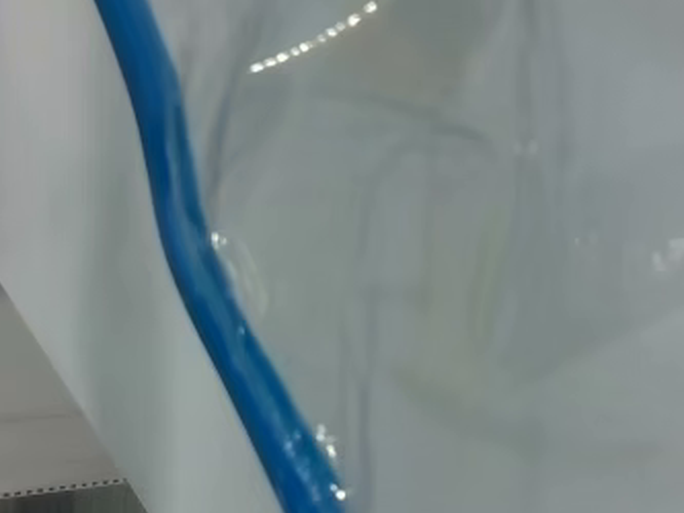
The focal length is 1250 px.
Question: Distance of the point at (x=592, y=327) from camera < 50 centimeters?
Answer: yes

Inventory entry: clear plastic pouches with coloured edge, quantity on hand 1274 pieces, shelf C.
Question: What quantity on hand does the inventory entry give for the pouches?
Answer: 1274 pieces

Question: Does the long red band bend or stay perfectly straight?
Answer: It bends, but it's blue, not red.

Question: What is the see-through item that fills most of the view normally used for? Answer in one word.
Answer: Storage

Question: What is the depth value of the bag located at (x=518, y=222), in centimeters?
Answer: 34.0

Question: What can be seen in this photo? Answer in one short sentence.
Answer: There is clear, shiny plastic that looks like a bag, a blue strip along its edge, a pale surface, and a dark area with a dotted border in the corner.

